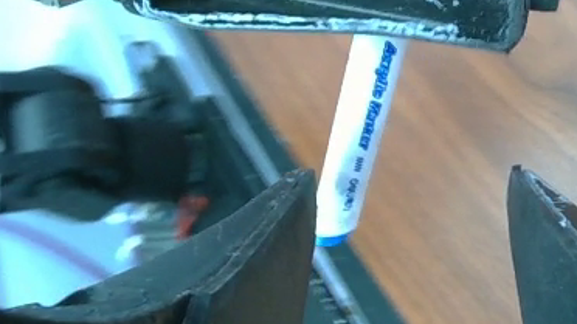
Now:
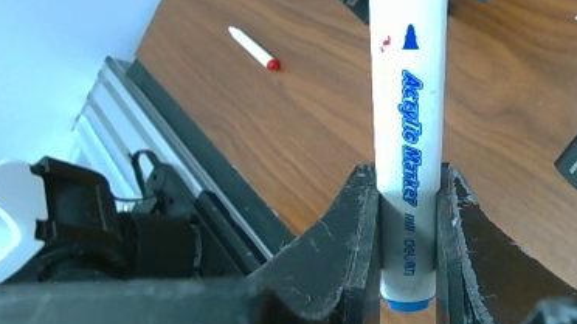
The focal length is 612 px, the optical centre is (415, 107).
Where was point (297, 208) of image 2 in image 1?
[307, 139]
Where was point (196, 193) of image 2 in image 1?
[198, 94]
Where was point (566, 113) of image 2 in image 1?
out of view
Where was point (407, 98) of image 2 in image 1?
moved
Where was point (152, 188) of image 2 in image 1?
[154, 81]
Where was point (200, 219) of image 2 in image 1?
[205, 127]
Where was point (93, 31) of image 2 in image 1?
out of view
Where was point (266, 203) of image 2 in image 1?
[275, 125]
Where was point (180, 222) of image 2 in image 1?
[177, 131]
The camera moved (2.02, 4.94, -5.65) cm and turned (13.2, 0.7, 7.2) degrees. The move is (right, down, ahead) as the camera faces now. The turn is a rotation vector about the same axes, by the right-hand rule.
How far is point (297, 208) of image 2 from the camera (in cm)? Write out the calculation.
Same point in image 1: (307, 139)
Lens distortion: small
Without the rotation = (307, 139) rotated by (-13.2, -0.7, -7.2) degrees = (309, 299)
Parallax in y = 299 - 208 = 91 px
Pixels from centre = 299 - 107 = 192 px
Depth = (focal length · move down - pixels from centre · move ahead) / parallax = (612 · 4.94 - 192 · (-5.65)) / 91 = (3023.28 - (-1084.8)) / 91 = 4108.08 / 91 = 45.1 cm
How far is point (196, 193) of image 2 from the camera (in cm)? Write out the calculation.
Same point in image 1: (198, 94)
Lens distortion: small
Without the rotation = (198, 94) rotated by (-13.2, -0.7, -7.2) degrees = (193, 266)
Parallax in y = 266 - 193 = 73 px
Pixels from centre = 266 - 107 = 159 px
Depth = (focal length · move down - pixels from centre · move ahead) / parallax = (612 · 4.94 - 159 · (-5.65)) / 73 = (3023.28 - (-898.35)) / 73 = 3921.63 / 73 = 53.7 cm
